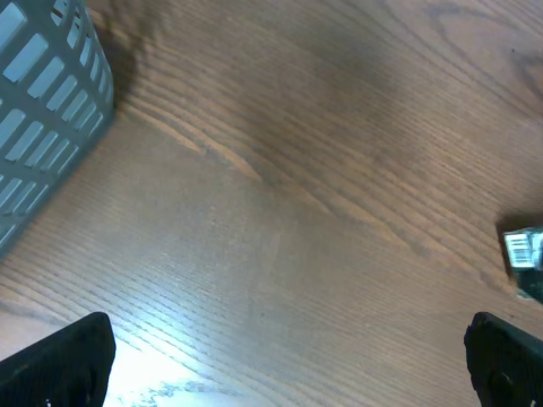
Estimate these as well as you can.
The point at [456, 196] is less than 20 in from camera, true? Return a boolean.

true

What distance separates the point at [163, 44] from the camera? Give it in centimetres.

Around 35.7 cm.

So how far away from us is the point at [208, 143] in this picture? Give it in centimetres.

I'd estimate 35.0 cm.

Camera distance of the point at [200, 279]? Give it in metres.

0.335 m.

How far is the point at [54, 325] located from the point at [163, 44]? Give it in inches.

The distance is about 10.7 in.

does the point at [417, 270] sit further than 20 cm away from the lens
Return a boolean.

true

